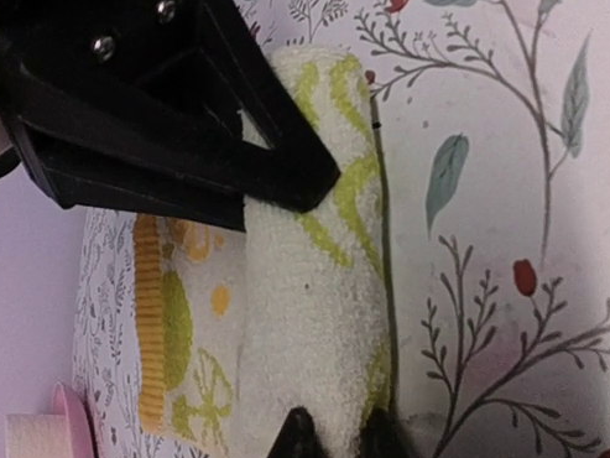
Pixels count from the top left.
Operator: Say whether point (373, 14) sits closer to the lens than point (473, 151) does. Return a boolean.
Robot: False
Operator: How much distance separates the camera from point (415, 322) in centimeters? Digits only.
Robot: 10.4
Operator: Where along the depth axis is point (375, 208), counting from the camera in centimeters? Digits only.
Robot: 10.5
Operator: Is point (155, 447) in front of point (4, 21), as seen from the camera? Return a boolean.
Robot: False
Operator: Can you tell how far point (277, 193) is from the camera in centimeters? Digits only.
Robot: 9.4
